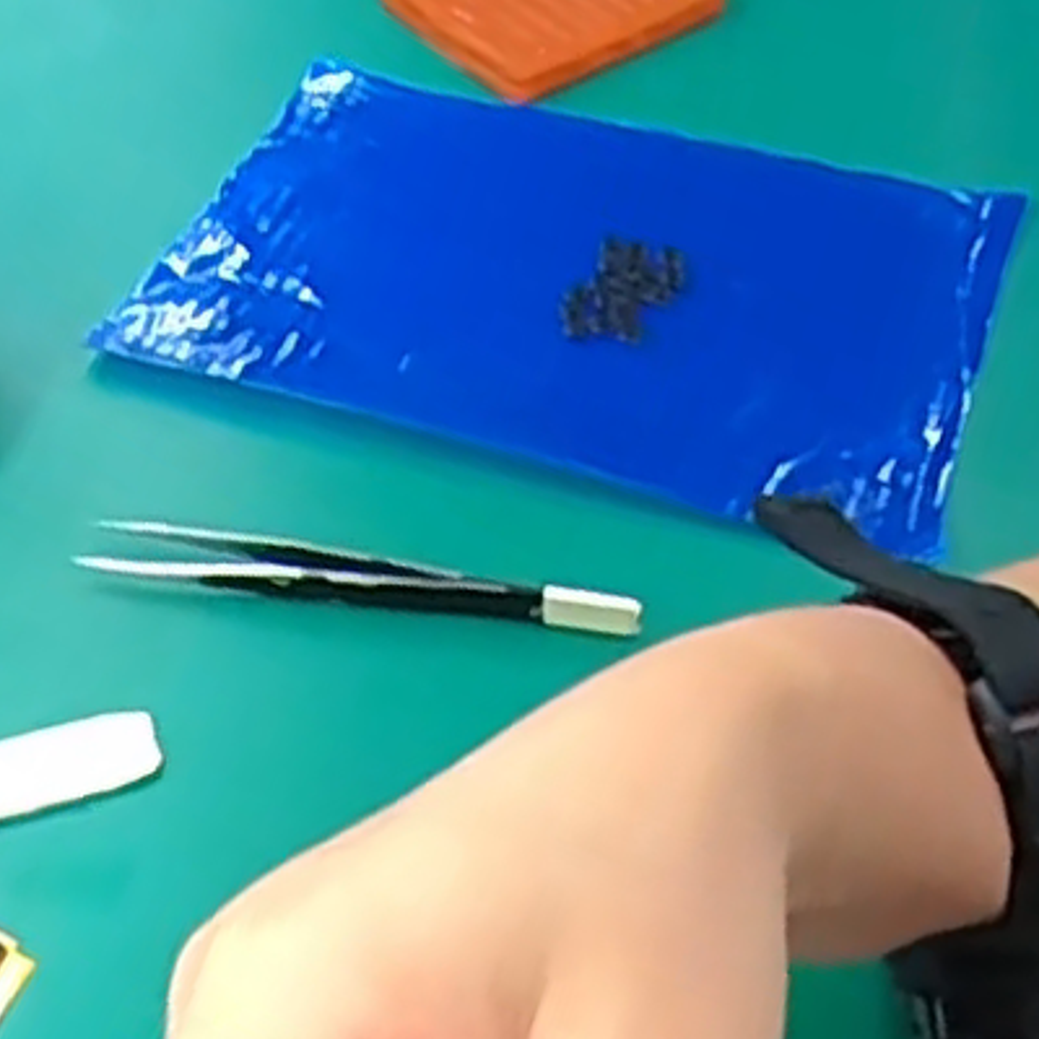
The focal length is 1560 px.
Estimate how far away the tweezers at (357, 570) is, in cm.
35.4
